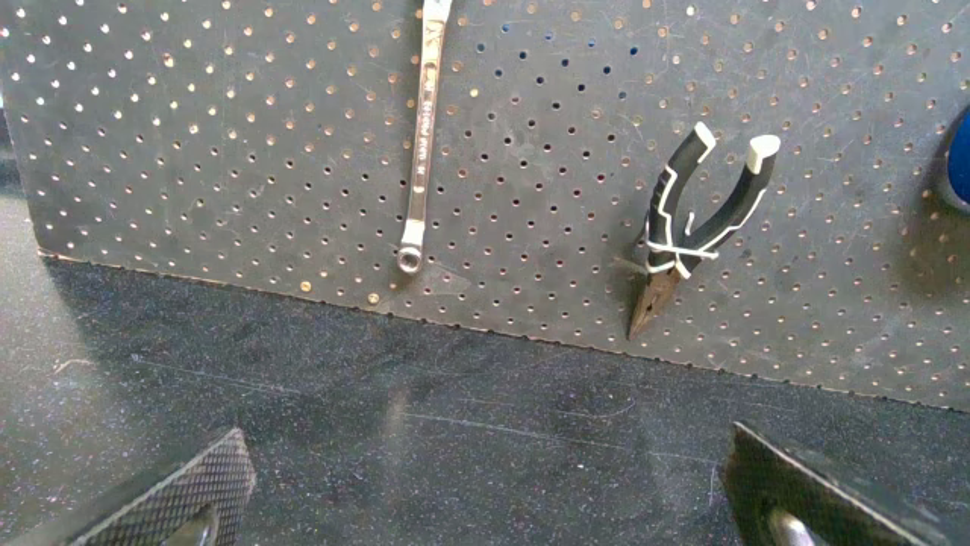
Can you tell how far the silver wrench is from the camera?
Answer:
Looks like 35.3 centimetres.
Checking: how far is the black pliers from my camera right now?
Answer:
Its depth is about 30.9 centimetres.
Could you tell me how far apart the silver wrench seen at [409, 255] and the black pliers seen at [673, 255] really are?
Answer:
About 17.7 centimetres, straight-line.
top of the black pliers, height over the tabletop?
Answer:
Its top is 17.6 centimetres up.
